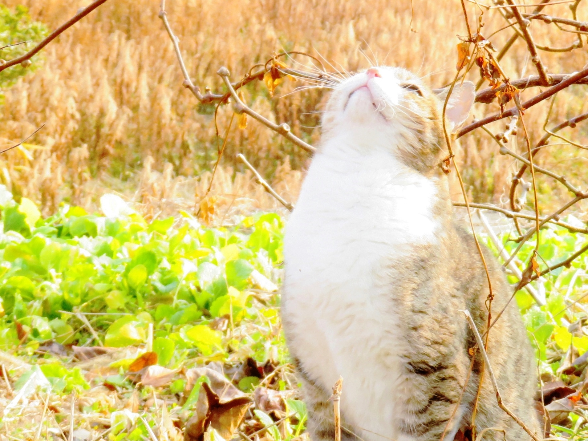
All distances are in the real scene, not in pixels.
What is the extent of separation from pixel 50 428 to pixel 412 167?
141cm

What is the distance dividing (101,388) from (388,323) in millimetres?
2341

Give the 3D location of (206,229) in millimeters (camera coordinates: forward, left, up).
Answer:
(9384, 499, -50)

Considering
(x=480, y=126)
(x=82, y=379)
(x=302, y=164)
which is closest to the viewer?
(x=480, y=126)

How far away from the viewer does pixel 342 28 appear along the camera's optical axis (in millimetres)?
16641

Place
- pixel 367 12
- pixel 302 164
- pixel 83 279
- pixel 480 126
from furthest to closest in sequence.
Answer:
pixel 367 12 → pixel 302 164 → pixel 83 279 → pixel 480 126

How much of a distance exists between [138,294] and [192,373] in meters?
1.48

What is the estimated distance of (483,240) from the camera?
24.8ft

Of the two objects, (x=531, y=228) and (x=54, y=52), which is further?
(x=54, y=52)

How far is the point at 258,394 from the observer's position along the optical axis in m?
5.63

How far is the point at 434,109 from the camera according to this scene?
173 inches

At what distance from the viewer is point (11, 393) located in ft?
18.8

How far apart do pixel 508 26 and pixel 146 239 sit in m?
5.58

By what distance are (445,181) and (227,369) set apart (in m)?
2.26

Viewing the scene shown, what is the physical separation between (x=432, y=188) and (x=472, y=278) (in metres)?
0.26

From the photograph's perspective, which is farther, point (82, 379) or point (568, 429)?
point (82, 379)

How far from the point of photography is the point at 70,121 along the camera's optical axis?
13560 millimetres

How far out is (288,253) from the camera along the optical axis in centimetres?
418

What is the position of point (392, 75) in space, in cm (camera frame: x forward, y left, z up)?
(443, -26, 39)

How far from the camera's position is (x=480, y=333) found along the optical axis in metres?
3.94

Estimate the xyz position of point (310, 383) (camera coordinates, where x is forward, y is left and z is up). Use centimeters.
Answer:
(414, -4, -41)

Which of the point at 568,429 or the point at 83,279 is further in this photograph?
the point at 83,279

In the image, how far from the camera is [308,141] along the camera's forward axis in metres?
16.0
